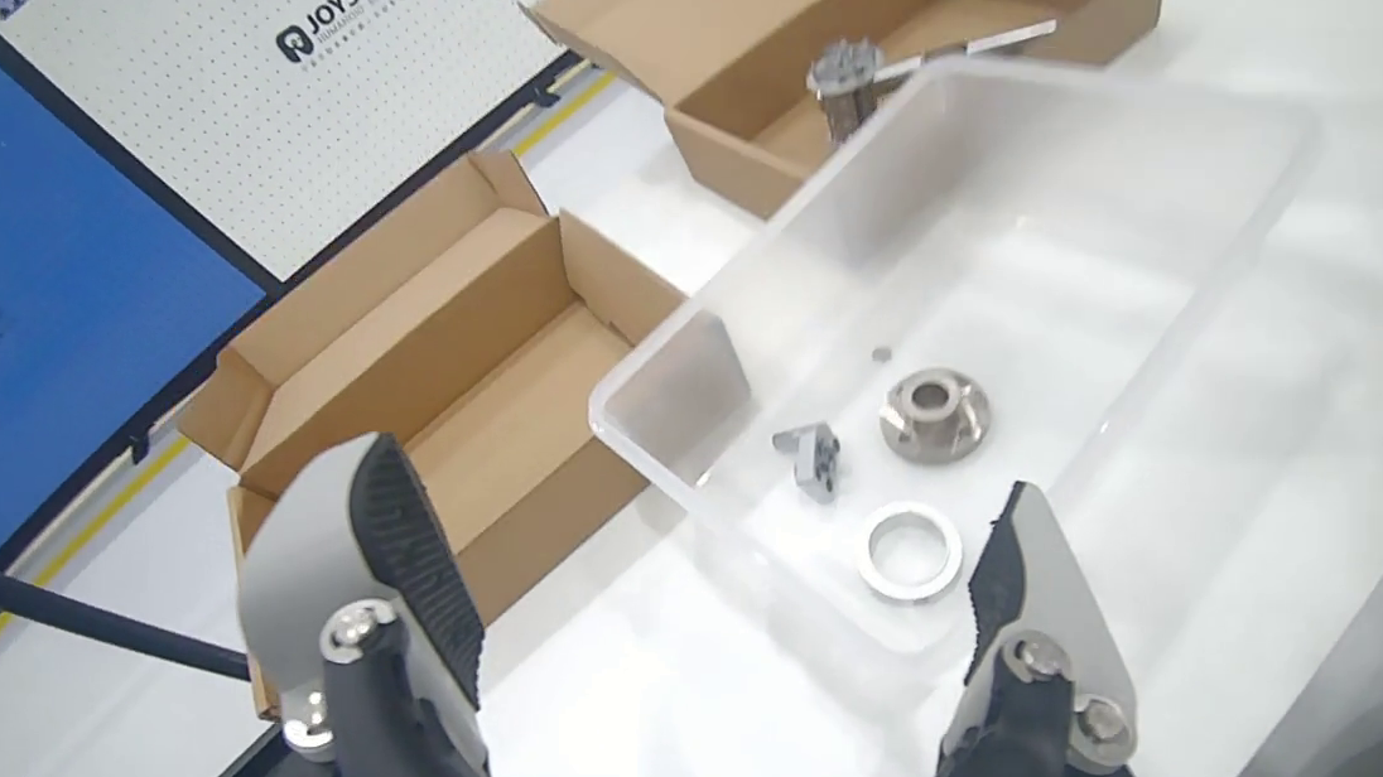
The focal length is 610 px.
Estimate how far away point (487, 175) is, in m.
0.59
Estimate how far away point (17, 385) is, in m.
1.54
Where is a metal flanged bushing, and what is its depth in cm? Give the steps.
Pixel: (935, 416)
Edges: (880, 415), (989, 415)
Apparent size = 989 - 880 = 109 px
Actual size ≈ 5.3 cm
Depth = focal length · actual size / apparent size = 610 · 5.3 / 109 = 29.7 cm
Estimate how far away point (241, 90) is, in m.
1.58
